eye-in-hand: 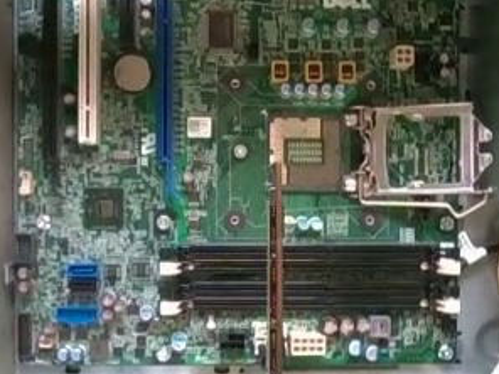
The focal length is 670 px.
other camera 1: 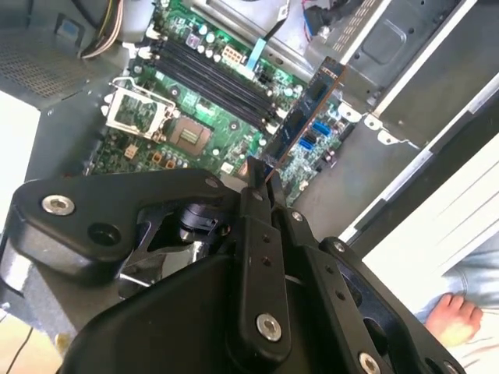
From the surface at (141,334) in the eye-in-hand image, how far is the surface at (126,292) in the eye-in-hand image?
0.025 m

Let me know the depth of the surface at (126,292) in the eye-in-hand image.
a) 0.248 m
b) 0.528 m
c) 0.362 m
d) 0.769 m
c

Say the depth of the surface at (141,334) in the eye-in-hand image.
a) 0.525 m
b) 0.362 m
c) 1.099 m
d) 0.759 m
b

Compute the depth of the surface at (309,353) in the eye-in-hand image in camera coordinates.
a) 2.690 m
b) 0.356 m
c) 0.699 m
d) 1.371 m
b

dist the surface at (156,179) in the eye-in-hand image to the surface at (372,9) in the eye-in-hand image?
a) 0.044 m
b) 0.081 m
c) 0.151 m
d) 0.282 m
c

